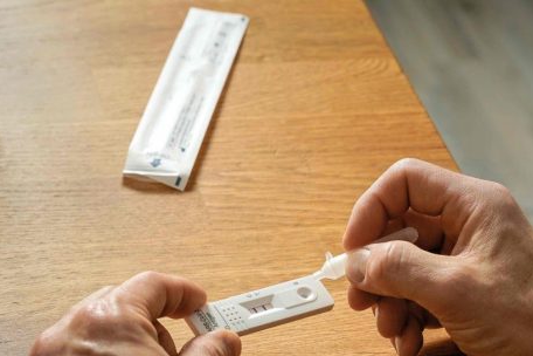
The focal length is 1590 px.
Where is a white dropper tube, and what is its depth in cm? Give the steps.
Location: (341, 259)
Edges: (313, 275), (415, 230)
Size in pixels = √((415 - 313)² + (275 - 230)²) = 111 px
Actual size ≈ 5.6 cm
Distance from the camera = focal length × actual size / size in pixels = 1590 × 5.6 / 111 = 80.2 cm
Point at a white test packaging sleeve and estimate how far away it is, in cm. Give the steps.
Location: (186, 97)
Edges: (151, 179), (221, 13)
Size in pixels = √((221 - 151)² + (179 - 13)²) = 180 px
Actual size ≈ 10.0 cm
Distance from the camera = focal length × actual size / size in pixels = 1590 × 10.0 / 180 = 88.3 cm
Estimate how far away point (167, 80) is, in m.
0.889
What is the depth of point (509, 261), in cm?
77.4
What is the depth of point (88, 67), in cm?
88.9
